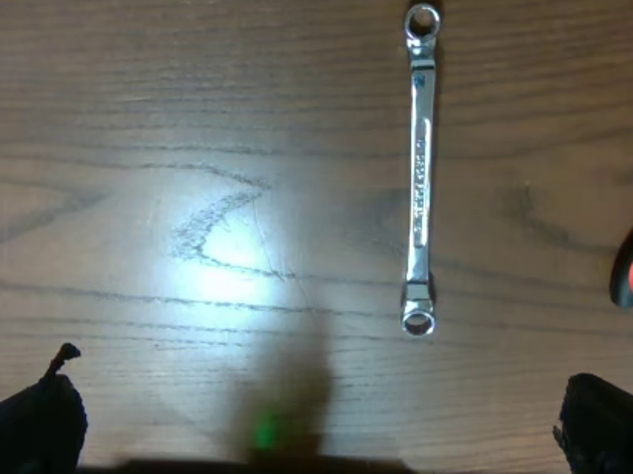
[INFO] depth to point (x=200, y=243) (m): 0.270
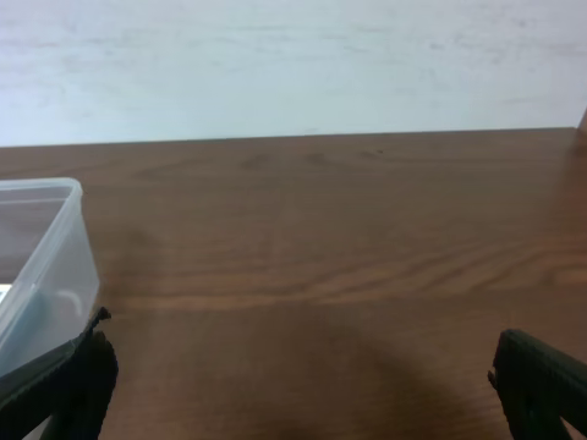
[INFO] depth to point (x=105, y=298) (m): 0.335
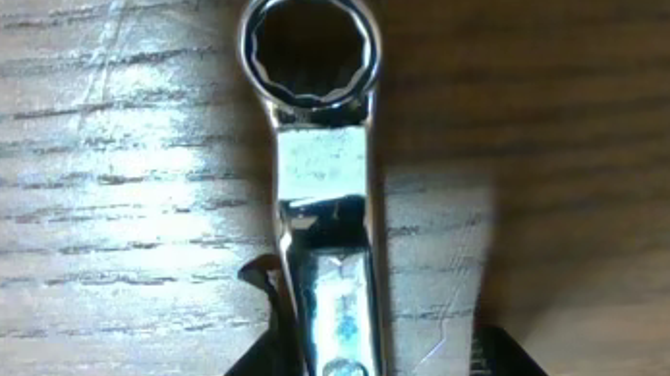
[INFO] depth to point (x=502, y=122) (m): 0.077
